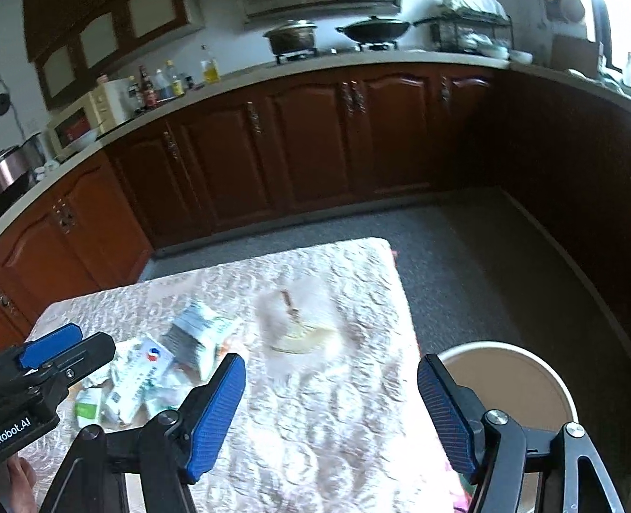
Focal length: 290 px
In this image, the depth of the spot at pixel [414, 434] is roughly 20 centimeters.
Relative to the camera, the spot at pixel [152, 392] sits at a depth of 27 centimeters.
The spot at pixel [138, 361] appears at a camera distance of 31 centimeters.
